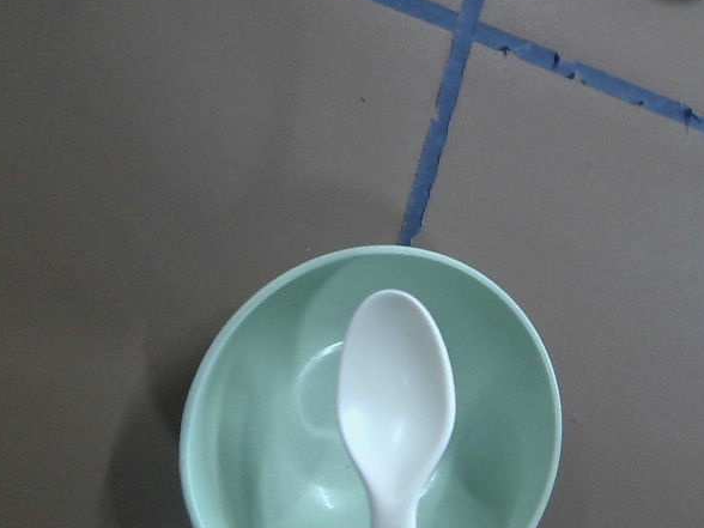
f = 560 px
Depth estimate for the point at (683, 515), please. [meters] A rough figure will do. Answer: 0.29
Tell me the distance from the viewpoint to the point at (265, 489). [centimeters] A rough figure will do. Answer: 22
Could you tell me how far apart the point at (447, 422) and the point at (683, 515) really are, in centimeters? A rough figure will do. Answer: 21
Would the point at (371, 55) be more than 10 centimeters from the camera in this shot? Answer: Yes
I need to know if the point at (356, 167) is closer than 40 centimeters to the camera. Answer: Yes
